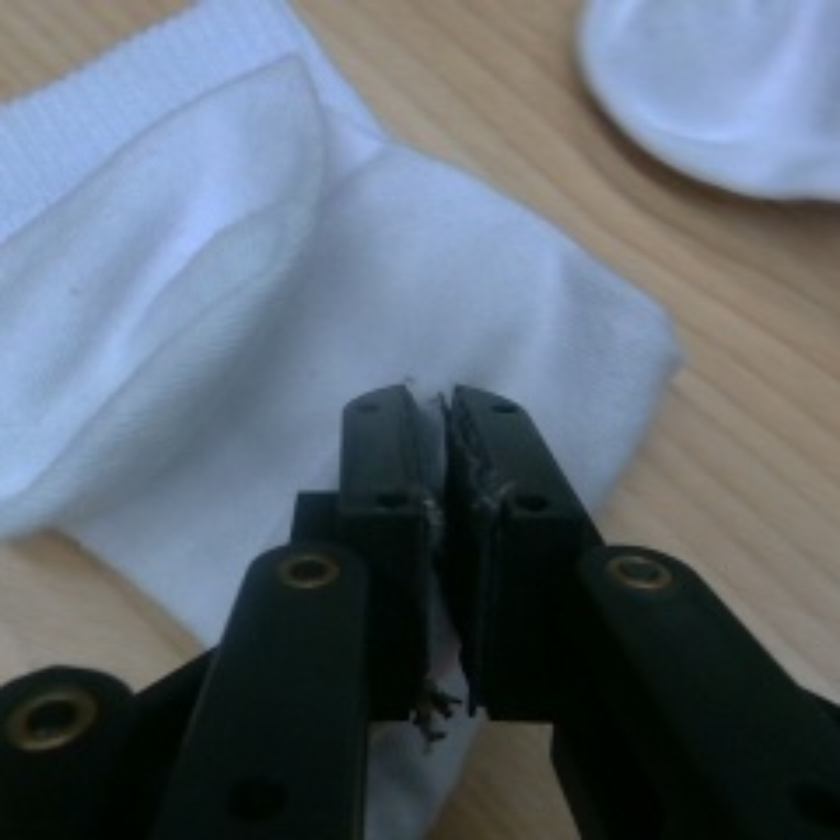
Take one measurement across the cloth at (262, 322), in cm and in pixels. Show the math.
Physical size ≈ 7.7 cm
Endpoints: (85, 543), (403, 147)
Apparent size = √((403 − 85)² + (543 − 147)²) = 508 px
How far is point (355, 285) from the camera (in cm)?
11.3
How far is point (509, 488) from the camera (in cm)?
8.1
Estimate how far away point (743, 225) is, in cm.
14.0
